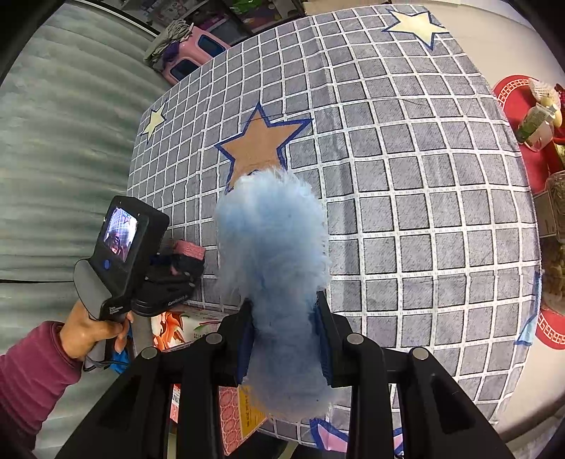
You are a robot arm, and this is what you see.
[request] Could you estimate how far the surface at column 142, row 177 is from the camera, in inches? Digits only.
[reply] 17
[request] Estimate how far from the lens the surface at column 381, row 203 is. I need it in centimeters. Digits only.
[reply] 21
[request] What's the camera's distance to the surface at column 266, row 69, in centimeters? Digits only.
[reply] 28
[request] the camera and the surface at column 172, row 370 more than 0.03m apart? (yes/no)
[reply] Yes
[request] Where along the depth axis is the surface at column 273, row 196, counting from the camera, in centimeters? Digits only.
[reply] 12
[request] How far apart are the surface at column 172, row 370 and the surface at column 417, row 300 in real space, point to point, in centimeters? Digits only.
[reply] 22
